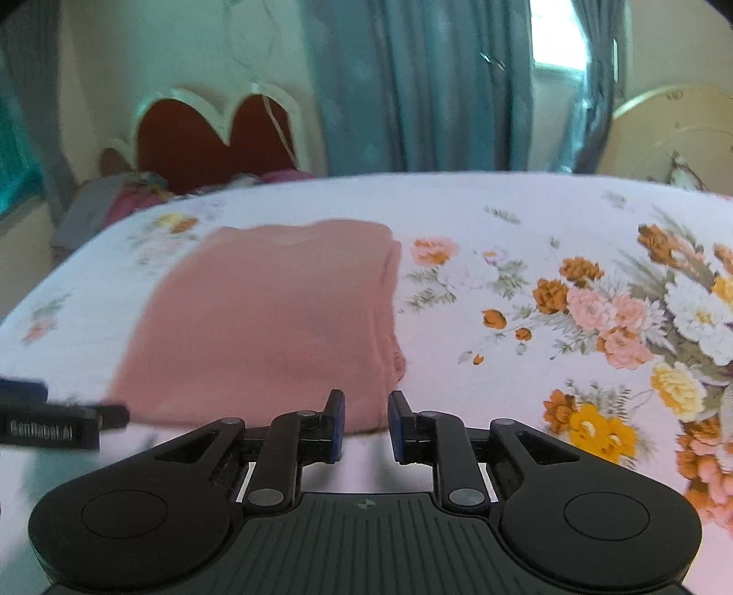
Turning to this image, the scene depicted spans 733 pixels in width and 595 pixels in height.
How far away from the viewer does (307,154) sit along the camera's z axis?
1.385 m

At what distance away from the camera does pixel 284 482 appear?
6.2 centimetres

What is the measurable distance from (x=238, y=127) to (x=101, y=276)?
3.896 feet

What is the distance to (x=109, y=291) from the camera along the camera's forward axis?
1.274 feet

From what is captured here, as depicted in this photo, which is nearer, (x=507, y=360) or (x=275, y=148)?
(x=507, y=360)

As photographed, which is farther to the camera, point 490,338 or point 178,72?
point 178,72

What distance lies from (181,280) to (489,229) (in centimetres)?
35.1

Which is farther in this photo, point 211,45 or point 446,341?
point 211,45

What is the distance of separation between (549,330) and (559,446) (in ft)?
0.687

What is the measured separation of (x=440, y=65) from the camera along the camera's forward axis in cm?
100.1

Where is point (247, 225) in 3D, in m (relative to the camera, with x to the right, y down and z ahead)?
(-0.177, -0.137, 0.476)

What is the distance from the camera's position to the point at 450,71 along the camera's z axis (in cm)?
101.9

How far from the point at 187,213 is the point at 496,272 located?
21.73 inches

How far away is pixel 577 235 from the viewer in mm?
360

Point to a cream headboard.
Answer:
[674, 133]

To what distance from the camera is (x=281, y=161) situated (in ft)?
4.560

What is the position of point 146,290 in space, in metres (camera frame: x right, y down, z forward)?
(-0.282, -0.034, 0.373)

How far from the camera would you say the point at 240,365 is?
0.736ft
